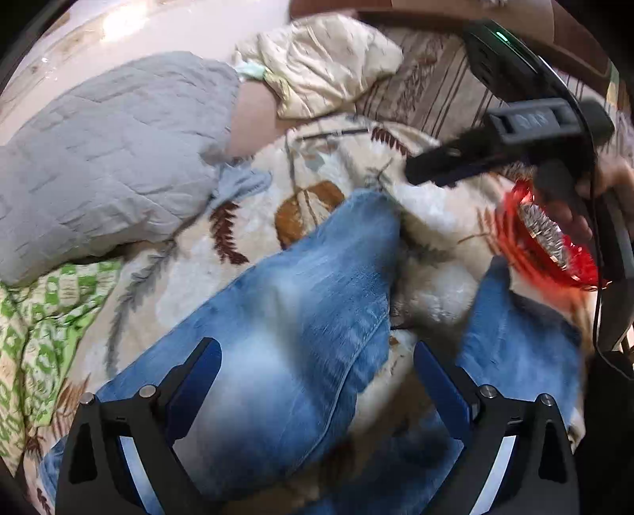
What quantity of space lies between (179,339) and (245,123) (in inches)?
17.64

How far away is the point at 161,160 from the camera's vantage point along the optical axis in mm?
255

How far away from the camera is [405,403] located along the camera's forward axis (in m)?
0.160

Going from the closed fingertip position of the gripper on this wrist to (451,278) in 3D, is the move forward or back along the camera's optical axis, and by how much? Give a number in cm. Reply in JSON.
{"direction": "forward", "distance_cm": 3.2}

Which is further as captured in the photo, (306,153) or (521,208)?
(306,153)

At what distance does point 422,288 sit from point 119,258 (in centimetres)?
42.2

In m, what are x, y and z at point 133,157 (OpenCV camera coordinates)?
(-0.249, -0.157, 0.235)

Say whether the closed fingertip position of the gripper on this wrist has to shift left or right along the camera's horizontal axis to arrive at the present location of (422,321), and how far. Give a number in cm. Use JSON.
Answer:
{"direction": "right", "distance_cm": 8.5}

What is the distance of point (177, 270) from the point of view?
0.912 feet

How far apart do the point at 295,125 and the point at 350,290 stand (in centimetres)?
49.6

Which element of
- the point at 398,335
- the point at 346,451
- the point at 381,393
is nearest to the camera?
the point at 346,451

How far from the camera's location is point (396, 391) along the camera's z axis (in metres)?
0.168

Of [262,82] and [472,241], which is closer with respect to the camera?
[472,241]

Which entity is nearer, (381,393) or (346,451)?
(346,451)

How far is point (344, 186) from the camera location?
0.327 m

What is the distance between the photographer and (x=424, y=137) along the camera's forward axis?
0.387 metres

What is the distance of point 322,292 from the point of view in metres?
0.180

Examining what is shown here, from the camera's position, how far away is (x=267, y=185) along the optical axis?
0.361 m

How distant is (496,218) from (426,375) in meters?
0.286

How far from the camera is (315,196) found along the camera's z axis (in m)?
0.324

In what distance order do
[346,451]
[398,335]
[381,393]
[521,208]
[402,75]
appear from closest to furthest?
[346,451], [381,393], [398,335], [521,208], [402,75]

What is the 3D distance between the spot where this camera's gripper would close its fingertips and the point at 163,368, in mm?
141

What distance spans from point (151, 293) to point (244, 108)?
413 mm

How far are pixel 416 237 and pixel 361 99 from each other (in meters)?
0.493

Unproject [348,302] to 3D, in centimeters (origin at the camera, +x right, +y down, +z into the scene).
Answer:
(2.3, 2.1, 17.0)

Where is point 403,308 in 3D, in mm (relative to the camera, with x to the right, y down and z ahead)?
(69, 28, 182)

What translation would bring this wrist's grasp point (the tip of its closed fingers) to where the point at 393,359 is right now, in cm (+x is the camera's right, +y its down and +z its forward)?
(6.4, 3.7, 5.6)
